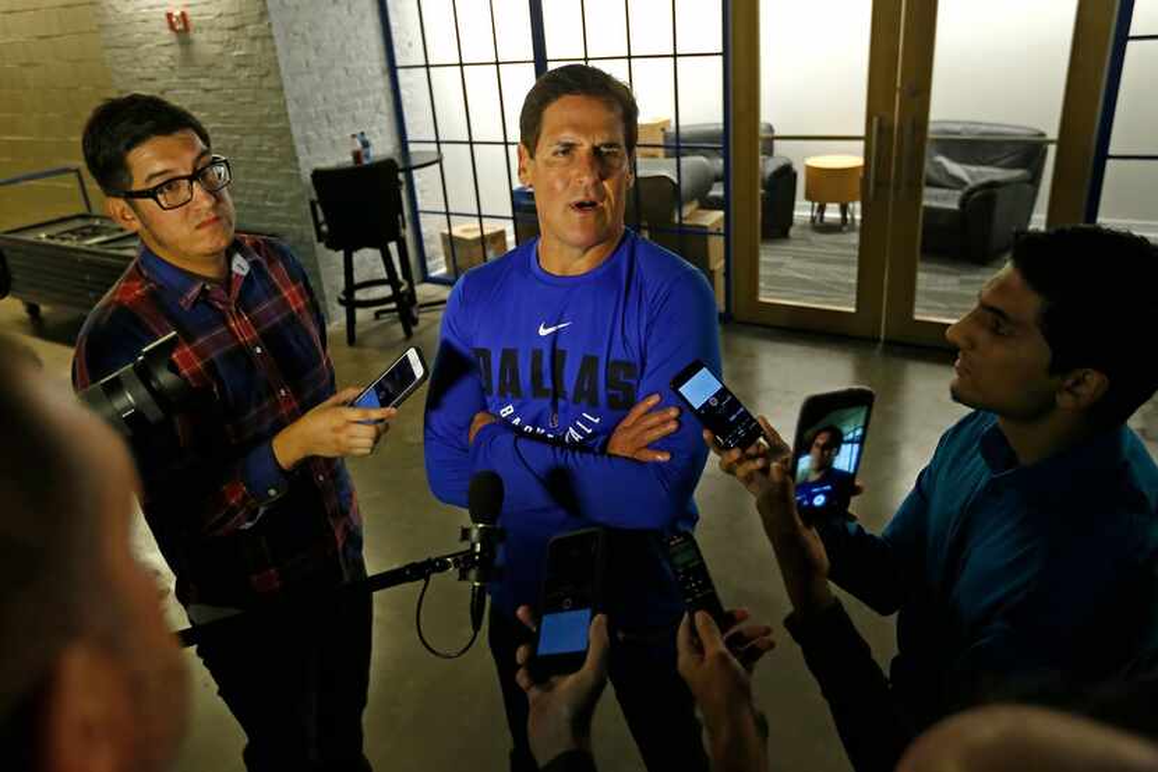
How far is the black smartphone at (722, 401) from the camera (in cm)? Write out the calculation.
Edges: (684, 368), (749, 448)
Real size across the line of sight ≈ 16.9 cm
Size in the image = √((749 − 684)² + (448 − 368)²) = 103 px
Focal length ≈ 760 px
Depth = focal length × real size / size in the image = 760 × 16.9 / 103 = 124.7 cm
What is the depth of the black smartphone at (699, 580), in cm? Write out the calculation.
Edges: (678, 532), (722, 630)
Real size across the line of sight ≈ 16.9 cm
Size in the image = √((722 − 678)² + (630 − 532)²) = 107 px
Depth = focal length × real size / size in the image = 760 × 16.9 / 107 = 120.0 cm
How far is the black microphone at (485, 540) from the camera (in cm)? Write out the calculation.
Edges: (481, 471), (481, 627)
Real size across the line of sight ≈ 22.7 cm
Size in the image = 627 − 471 = 156 px
Depth = focal length × real size / size in the image = 760 × 22.7 / 156 = 110.6 cm
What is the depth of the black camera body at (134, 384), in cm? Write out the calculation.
Edges: (85, 401), (178, 336)
Real size across the line of sight ≈ 15.9 cm
Size in the image = √((178 − 85)² + (401 − 336)²) = 113 px
Depth = focal length × real size / size in the image = 760 × 15.9 / 113 = 106.9 cm
